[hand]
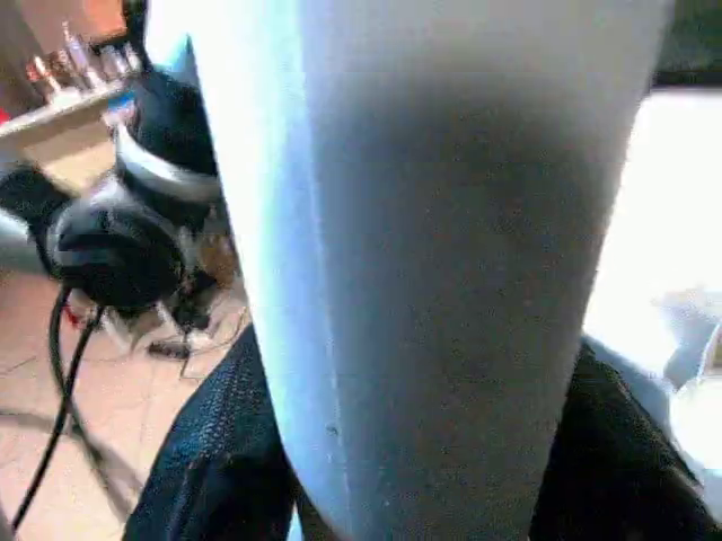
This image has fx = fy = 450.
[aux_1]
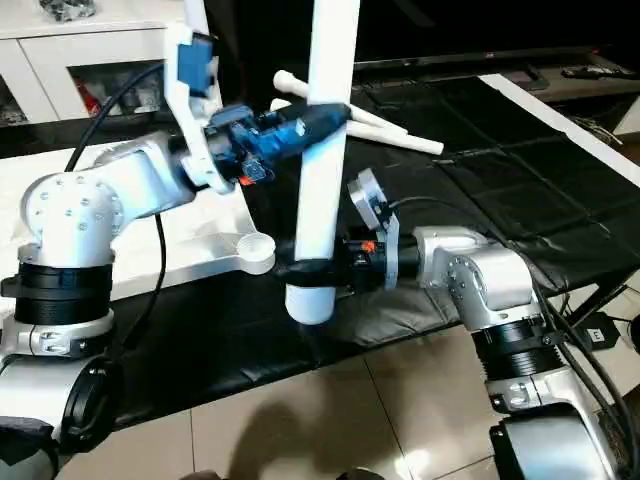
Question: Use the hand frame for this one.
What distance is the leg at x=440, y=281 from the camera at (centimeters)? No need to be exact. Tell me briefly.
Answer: The leg at x=440, y=281 sits about 5 centimeters away.

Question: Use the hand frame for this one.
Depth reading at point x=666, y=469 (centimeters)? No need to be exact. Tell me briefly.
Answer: Estimated at 6 centimeters.

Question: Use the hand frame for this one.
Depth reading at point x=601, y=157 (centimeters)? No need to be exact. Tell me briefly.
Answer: Depth: 4 centimeters.

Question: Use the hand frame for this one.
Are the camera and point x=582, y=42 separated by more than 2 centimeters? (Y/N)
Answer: Y

